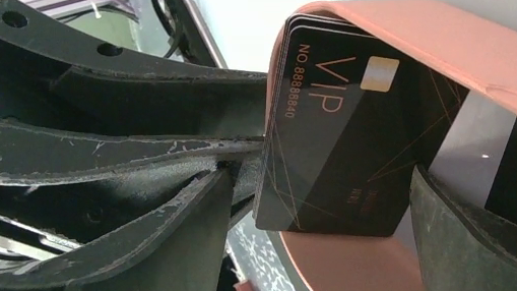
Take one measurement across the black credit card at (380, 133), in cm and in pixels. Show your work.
True span ≈ 5.3 cm
Edges: (268, 120), (442, 141)
Span in pixels = sqrt((442 - 268)^2 + (141 - 120)^2) = 175 px
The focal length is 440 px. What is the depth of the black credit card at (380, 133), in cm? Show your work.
Distance from the camera = focal length * true span / span in pixels = 440 * 5.3 / 175 = 13.3 cm
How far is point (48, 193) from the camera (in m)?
0.146
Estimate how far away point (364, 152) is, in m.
0.136
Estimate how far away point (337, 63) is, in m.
0.117
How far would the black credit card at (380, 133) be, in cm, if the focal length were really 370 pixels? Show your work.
Distance from the camera = focal length * true span / span in pixels = 370 * 5.3 / 175 = 11.2 cm
